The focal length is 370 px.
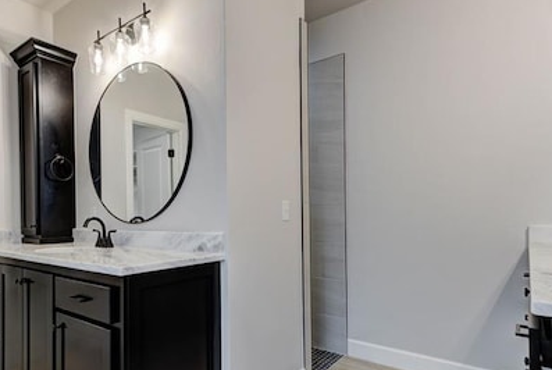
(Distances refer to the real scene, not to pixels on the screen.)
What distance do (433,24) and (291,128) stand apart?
1.18 m

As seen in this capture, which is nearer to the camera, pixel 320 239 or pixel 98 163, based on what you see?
pixel 98 163

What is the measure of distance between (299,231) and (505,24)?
1.65 meters

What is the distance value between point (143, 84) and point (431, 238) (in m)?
2.03

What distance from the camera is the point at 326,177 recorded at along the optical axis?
3009mm

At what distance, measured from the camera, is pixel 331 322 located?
2887 mm

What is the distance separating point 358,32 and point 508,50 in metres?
0.94

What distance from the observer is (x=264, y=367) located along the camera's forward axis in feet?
6.21

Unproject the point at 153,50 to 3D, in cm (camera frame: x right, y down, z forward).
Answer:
(-68, -73, 206)

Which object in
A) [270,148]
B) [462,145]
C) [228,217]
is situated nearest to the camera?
[228,217]

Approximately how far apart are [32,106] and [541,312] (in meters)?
2.66

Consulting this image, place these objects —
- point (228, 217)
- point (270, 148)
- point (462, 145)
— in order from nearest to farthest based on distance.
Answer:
point (228, 217), point (270, 148), point (462, 145)

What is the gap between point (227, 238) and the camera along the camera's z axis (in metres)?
1.73

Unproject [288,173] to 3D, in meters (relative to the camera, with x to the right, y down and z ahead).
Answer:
(0.05, -0.06, 2.25)

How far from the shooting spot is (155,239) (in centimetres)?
192

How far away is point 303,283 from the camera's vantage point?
2322 mm

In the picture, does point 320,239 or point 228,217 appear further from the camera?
point 320,239

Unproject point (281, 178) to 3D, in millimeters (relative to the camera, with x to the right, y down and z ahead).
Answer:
(14, -26, 2179)

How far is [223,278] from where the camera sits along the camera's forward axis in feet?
5.63

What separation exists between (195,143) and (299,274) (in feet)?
3.35

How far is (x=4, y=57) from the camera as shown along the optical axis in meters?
2.40

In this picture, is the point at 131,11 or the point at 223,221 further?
the point at 131,11

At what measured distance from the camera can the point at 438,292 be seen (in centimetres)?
255
